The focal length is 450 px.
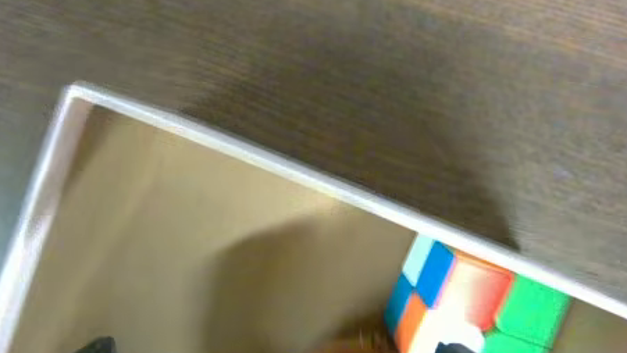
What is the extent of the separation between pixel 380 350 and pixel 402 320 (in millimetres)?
17

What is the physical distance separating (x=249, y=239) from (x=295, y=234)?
0.023 m

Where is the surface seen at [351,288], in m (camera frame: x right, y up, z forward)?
(0.019, -0.057, 0.227)

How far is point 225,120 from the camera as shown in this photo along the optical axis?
0.723 ft

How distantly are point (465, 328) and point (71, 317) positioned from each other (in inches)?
7.51

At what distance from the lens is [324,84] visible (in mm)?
221

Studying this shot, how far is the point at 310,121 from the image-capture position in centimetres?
22.2

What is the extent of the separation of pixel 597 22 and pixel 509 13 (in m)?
0.042

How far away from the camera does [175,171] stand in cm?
22.0

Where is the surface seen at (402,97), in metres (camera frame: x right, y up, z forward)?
(0.043, 0.038, 0.223)

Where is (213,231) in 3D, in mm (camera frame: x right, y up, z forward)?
(-50, -28, 223)

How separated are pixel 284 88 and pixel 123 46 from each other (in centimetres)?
8.1

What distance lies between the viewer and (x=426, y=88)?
0.733 ft

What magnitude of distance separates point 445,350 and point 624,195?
0.621 feet

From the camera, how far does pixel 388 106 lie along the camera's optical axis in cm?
22.3

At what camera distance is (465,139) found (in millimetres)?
226

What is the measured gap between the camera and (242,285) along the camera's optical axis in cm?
22.5

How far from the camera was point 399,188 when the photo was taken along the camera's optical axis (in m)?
0.226
